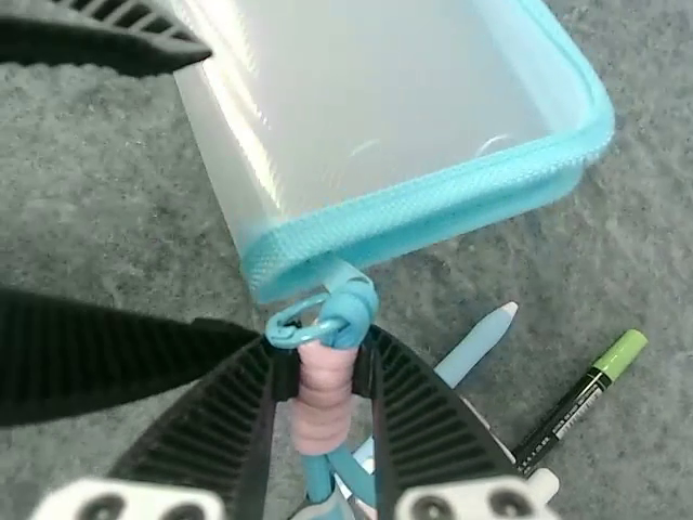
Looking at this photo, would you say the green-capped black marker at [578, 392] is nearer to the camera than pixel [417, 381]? No
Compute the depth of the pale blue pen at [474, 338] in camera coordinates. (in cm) Roughly 20.6 centimetres
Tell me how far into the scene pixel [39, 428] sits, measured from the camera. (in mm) Roughly 191 millimetres
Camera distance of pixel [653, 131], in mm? Roughly 229 millimetres
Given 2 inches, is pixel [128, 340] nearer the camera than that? No
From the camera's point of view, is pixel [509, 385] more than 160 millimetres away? Yes
